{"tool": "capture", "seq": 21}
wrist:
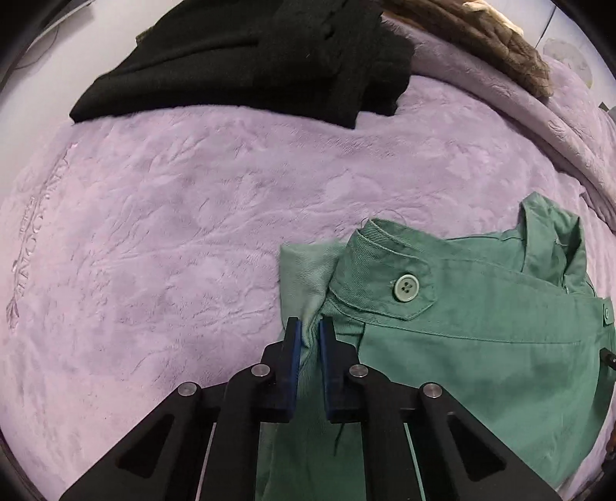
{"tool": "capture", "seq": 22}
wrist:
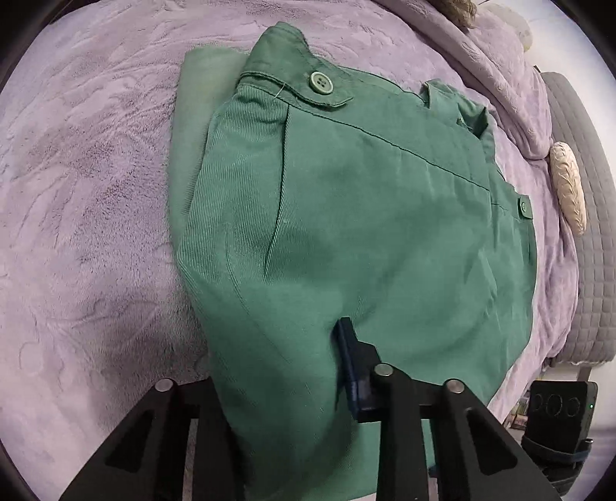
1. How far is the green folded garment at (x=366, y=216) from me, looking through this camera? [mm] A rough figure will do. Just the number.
113
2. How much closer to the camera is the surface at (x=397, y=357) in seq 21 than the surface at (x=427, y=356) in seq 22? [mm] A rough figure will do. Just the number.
31
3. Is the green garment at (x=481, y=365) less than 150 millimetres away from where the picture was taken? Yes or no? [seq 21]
yes
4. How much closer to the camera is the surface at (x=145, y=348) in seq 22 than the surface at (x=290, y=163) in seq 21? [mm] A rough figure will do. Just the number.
33
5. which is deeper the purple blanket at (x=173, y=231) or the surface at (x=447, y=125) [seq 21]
surface at (x=447, y=125)
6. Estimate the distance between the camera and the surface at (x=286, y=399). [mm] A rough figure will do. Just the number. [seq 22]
73
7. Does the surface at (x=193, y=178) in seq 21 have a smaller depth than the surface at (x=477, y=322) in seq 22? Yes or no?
yes
